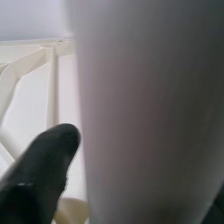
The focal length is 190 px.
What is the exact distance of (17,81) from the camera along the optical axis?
1.020 ft

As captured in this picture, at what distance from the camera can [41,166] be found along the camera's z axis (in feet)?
0.201

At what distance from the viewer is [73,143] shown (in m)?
0.083

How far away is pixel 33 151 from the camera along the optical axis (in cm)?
6.6

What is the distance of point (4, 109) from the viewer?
0.787 feet

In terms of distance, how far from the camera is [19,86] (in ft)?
0.977

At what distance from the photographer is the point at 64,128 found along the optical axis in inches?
3.45

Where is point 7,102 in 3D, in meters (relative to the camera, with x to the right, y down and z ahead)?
(-0.139, -0.012, 0.254)

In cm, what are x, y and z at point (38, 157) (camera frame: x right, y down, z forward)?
(-2.4, 1.5, 6.3)

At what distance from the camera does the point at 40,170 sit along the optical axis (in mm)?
60

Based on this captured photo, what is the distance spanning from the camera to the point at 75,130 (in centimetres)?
9.1

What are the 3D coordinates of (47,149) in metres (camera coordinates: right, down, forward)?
(-0.023, 0.013, 0.069)
